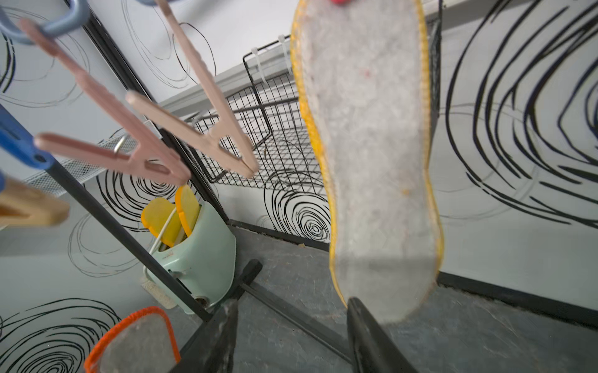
**Question:** If you stretched a string from pixel column 397, row 112 straight to pixel column 423, row 344, how long would it be?
Options: 3.6 cm | 7.7 cm | 16.5 cm | 35.3 cm
**Answer:** 35.3 cm

**Question:** What depth does the camera see pixel column 463, row 67 at?
Options: 23.7 cm | 15.6 cm
**Answer:** 23.7 cm

**Question:** how far between pixel column 274, row 236 and pixel column 463, row 67
Options: 55.4 cm | 31.2 cm
**Answer:** 55.4 cm

